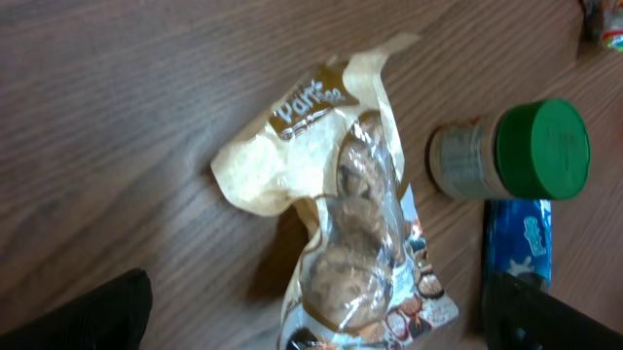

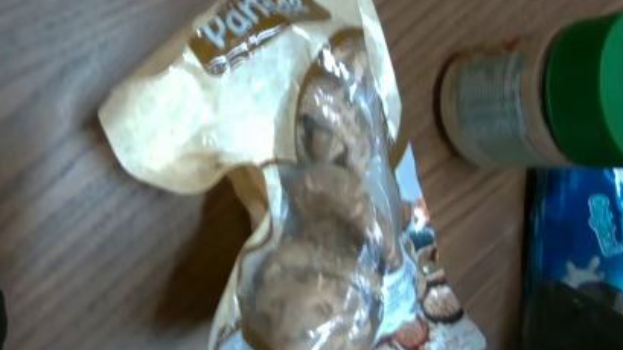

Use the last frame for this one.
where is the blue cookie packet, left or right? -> Right.
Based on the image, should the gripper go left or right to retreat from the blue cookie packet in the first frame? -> Left.
